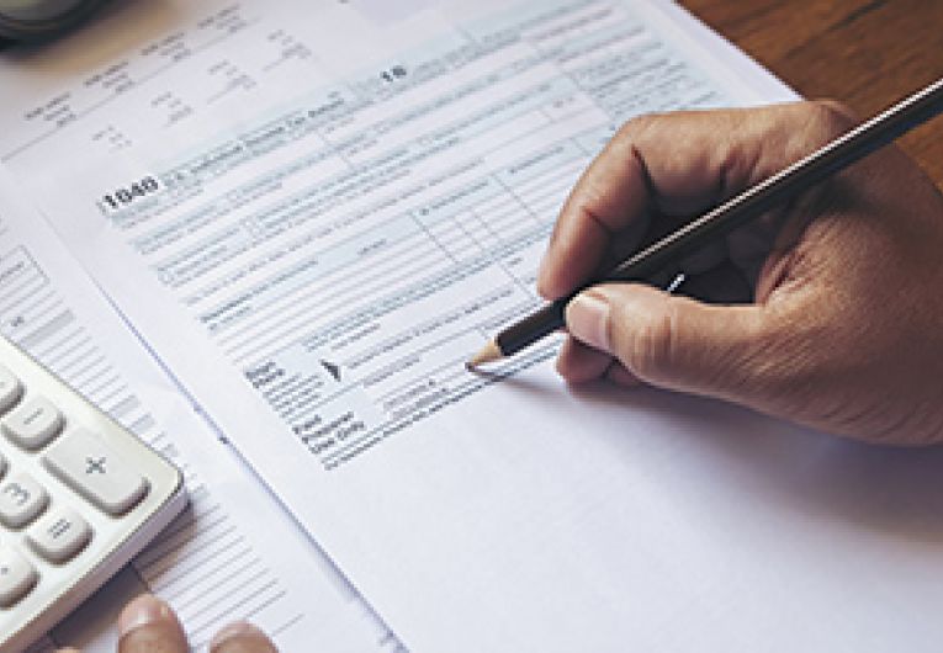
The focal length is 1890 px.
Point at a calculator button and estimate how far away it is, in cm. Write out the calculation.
Position in the image: (95, 472)
Edges: (54, 444), (138, 502)
Apparent span = sqrt((138 - 54)^2 + (502 - 444)^2) = 102 px
True span: about 2.6 cm
Depth = focal length * true span / apparent span = 1890 * 2.6 / 102 = 48.2 cm
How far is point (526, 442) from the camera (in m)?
0.50
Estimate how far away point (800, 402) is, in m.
0.49
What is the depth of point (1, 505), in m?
0.48
